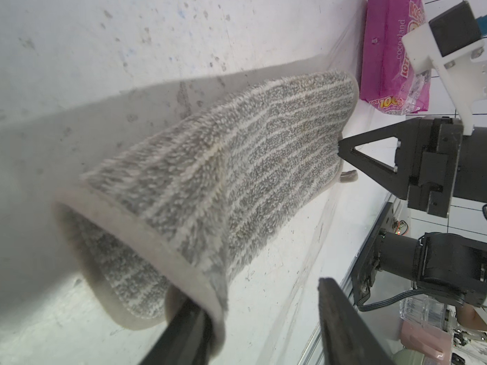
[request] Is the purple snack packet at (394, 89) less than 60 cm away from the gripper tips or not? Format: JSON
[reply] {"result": true}
